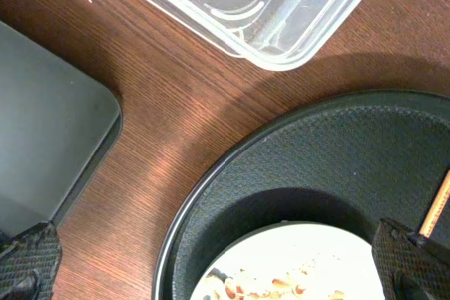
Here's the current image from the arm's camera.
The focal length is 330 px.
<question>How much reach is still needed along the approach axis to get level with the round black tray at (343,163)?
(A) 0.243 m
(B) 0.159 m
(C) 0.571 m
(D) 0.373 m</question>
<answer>(B)</answer>
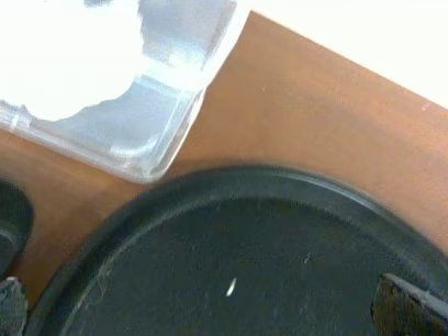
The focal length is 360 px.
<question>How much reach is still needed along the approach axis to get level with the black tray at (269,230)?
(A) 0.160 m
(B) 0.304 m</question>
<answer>(A)</answer>
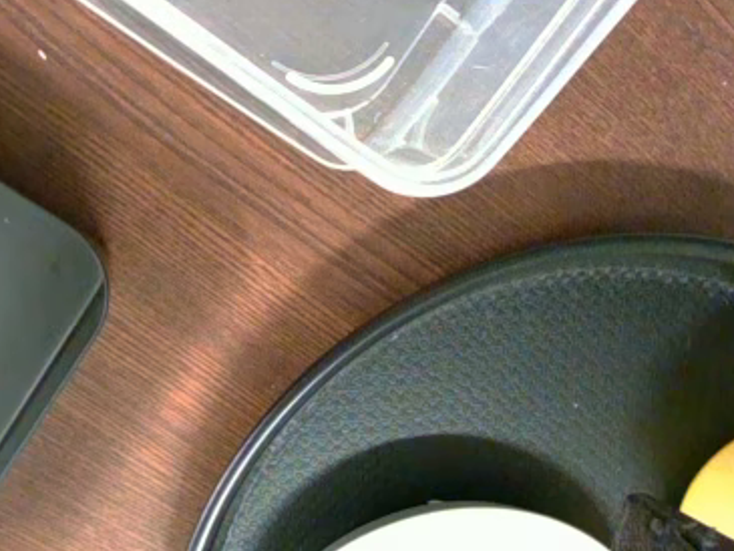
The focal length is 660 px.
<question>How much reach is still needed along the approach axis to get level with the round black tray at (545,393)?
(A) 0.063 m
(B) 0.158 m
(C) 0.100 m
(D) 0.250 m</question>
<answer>(B)</answer>
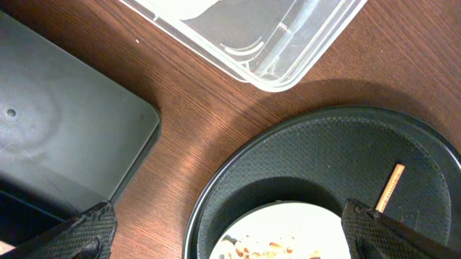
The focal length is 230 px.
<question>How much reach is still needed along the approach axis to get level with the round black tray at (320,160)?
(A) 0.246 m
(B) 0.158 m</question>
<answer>(B)</answer>
